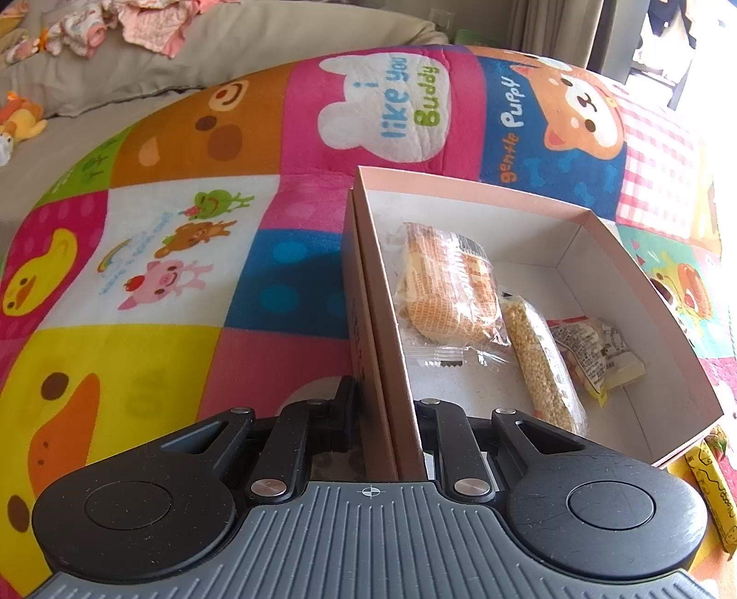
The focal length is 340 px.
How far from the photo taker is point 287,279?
0.212 meters

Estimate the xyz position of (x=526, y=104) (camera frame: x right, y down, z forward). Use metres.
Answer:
(0.165, -0.212, 0.295)

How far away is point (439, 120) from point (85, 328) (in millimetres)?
347

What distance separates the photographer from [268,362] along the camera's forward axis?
170mm

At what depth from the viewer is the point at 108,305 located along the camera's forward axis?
0.191 meters

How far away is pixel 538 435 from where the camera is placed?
8.0 cm

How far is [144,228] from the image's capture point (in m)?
0.280

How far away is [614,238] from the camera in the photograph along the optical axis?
20.8 centimetres

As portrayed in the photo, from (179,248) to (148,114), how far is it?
0.706 metres

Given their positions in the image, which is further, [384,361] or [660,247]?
[660,247]

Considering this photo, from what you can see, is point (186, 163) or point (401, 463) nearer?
point (401, 463)

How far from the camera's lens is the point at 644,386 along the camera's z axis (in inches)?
6.69

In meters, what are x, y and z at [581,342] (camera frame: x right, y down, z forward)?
(0.130, 0.024, 0.183)

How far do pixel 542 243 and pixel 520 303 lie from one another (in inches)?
3.32

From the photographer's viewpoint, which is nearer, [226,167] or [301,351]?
[301,351]

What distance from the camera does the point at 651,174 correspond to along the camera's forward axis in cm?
32.0

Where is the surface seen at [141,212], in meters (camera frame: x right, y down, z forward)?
(-0.233, -0.093, 0.286)

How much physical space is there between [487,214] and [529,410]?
0.131m

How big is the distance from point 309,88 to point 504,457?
33.6 centimetres

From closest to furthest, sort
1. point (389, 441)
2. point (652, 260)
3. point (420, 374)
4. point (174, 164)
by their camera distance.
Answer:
1. point (389, 441)
2. point (420, 374)
3. point (174, 164)
4. point (652, 260)

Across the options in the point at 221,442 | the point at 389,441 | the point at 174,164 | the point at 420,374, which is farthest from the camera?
the point at 174,164

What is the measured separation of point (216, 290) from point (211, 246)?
0.052m

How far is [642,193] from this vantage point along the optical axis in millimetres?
331
